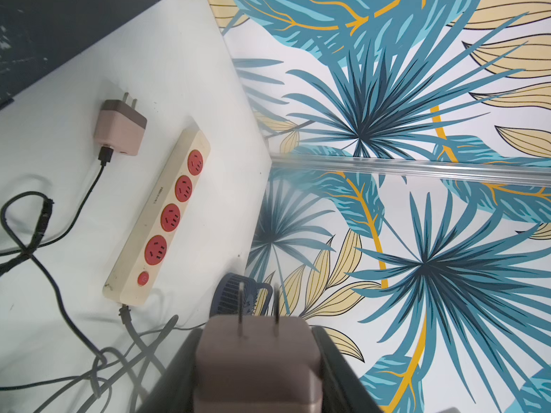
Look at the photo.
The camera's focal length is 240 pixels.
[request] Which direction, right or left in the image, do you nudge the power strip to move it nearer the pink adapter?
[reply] right
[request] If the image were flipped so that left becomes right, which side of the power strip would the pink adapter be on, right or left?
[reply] left
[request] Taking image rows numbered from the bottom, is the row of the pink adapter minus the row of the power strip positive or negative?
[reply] negative
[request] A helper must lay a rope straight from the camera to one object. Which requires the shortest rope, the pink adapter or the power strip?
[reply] the pink adapter
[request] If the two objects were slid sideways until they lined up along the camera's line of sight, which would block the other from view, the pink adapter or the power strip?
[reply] the pink adapter
